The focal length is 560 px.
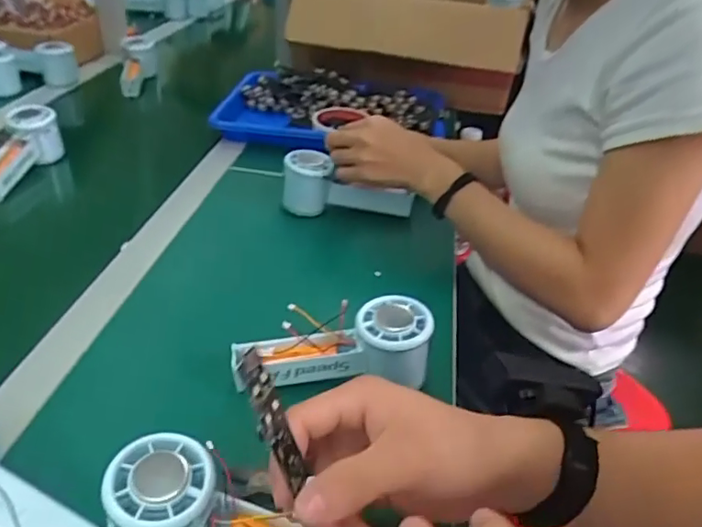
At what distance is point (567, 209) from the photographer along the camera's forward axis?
22.66 inches

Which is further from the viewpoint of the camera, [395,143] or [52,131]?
[52,131]

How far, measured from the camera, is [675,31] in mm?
423

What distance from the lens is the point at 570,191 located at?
0.56 metres

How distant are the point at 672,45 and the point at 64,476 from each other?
620 millimetres

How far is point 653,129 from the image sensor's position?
447mm

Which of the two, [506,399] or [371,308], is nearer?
[506,399]

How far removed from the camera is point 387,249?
2.085 feet

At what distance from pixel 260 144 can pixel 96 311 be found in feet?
1.02

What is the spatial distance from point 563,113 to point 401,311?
262 mm

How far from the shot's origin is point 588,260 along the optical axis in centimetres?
49.0

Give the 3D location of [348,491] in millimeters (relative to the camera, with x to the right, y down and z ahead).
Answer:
(-1, 108, 263)

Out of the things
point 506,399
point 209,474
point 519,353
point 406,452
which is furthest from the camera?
point 519,353

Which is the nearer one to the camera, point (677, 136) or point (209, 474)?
point (209, 474)

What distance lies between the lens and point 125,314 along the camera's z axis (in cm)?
54.2

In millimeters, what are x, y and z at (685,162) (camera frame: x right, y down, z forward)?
(263, -79, 445)

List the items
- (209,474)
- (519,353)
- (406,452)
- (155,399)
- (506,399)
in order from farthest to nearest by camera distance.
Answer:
(519,353) → (155,399) → (506,399) → (209,474) → (406,452)

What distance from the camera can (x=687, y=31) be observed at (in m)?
0.42

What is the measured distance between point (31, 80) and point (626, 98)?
0.89 metres

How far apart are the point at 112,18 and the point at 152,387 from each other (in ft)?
2.33

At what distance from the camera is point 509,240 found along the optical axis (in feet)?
1.70

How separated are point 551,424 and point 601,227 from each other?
0.22m

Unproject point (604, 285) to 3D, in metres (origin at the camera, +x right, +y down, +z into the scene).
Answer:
(0.223, 0.020, 0.496)
